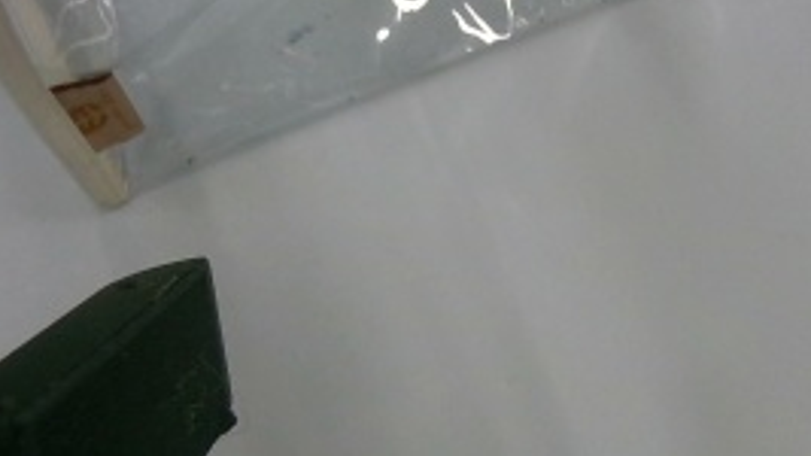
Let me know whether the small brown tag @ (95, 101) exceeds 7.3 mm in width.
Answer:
Yes
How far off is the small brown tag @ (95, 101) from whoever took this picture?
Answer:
The small brown tag @ (95, 101) lies at roughly 0.203 m from the camera.
